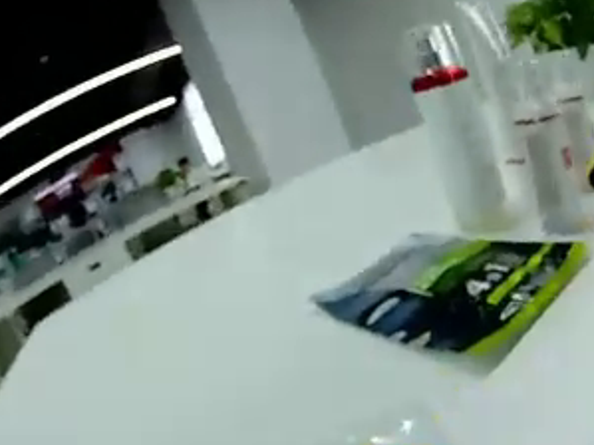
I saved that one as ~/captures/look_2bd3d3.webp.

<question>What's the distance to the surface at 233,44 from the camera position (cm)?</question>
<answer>approximately 277.8 cm</answer>
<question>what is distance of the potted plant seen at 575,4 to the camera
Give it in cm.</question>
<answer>approximately 73.7 cm</answer>
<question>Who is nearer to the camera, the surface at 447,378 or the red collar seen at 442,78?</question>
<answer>the surface at 447,378</answer>
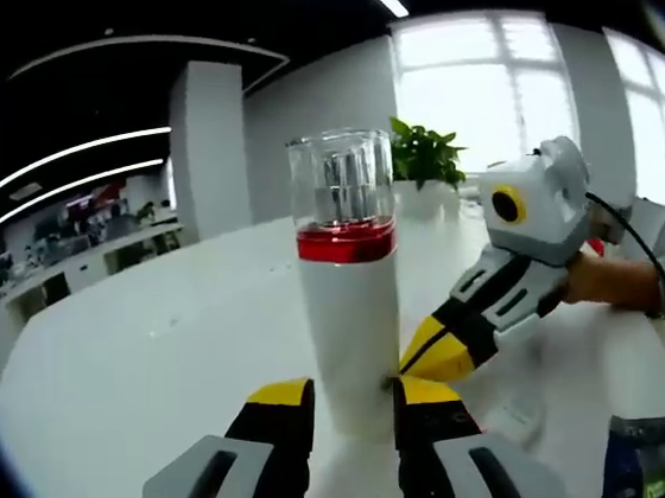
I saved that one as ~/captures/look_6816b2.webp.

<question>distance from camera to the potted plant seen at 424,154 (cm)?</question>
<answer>approximately 79.3 cm</answer>
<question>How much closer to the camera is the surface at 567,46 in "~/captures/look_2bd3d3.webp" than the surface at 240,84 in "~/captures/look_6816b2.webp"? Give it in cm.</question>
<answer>165.3 cm</answer>
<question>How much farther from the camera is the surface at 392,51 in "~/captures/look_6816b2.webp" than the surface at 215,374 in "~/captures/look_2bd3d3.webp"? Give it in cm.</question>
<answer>167.4 cm</answer>
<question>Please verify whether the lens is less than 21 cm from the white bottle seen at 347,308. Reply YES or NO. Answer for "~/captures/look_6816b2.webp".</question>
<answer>YES</answer>
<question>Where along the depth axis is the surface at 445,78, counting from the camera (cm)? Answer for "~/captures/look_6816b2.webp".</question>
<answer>approximately 176.9 cm</answer>
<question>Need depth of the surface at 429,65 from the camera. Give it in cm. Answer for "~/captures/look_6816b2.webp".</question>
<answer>approximately 181.1 cm</answer>
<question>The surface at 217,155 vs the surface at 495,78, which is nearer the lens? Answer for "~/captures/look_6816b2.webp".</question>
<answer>the surface at 495,78</answer>
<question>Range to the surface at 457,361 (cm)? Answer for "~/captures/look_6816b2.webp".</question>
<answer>approximately 12.4 cm</answer>
